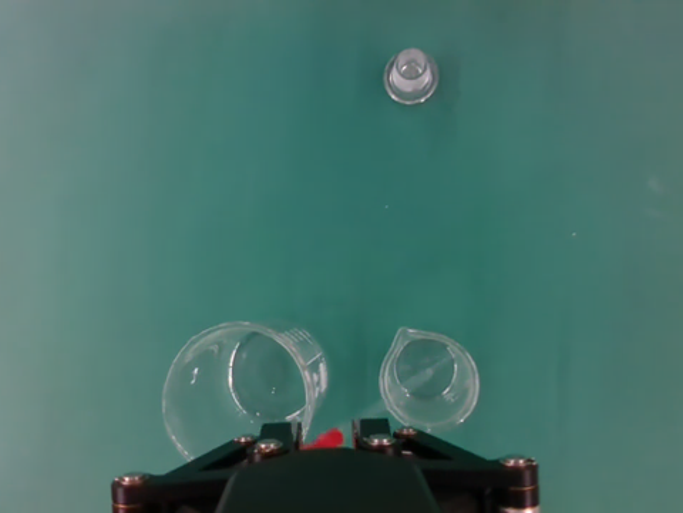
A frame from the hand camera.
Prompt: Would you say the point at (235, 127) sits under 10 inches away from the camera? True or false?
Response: false

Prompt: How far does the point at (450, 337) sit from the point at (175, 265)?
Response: 8 inches

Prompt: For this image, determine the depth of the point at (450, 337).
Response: 18 inches

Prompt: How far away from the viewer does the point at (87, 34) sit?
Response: 20 inches

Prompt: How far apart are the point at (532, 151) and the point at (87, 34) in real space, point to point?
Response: 14 inches

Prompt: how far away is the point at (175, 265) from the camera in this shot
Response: 19 inches

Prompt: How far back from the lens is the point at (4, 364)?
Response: 19 inches

